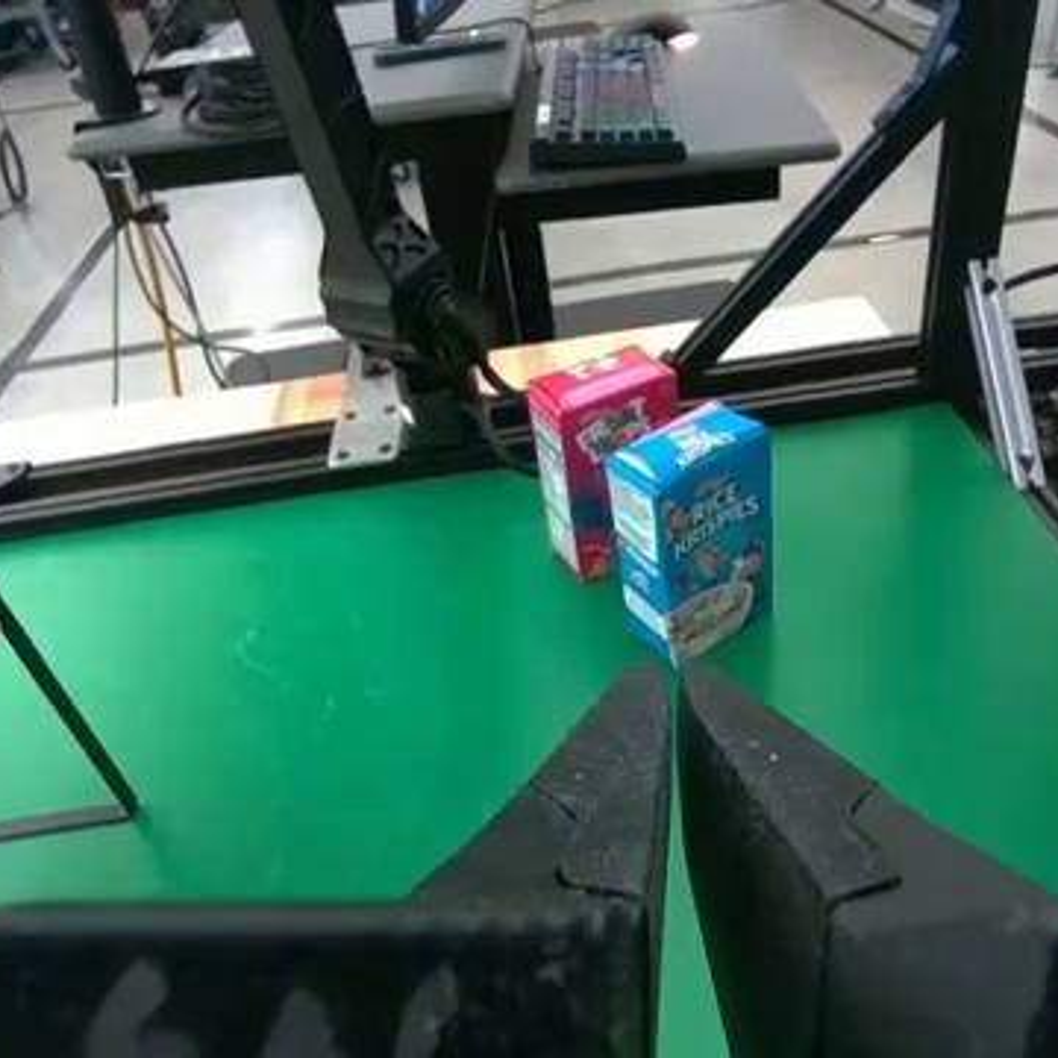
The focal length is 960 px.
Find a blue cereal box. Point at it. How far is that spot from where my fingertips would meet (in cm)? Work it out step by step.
Where the fingertips would meet: pixel (672, 704), depth: about 11.0 cm
Blue cereal box: pixel (689, 480), depth: about 44.9 cm
Ahead = object depth - fingertip depth = 44.9 - 11.0 = 33.9 cm
Right of the fingertips: about 3.9 cm
Down from the fingertips: about -4.6 cm
Straight-line distance = sqrt(ahead^2 + right^2 + down^2) = sqrt(33.9^2 + 3.9^2 + (-4.6)^2) = 34.4 cm
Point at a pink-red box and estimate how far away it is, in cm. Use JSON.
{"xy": [606, 398], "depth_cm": 51.2}
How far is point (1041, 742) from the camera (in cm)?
45.2
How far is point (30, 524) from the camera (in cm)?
66.9
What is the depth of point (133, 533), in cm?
66.2
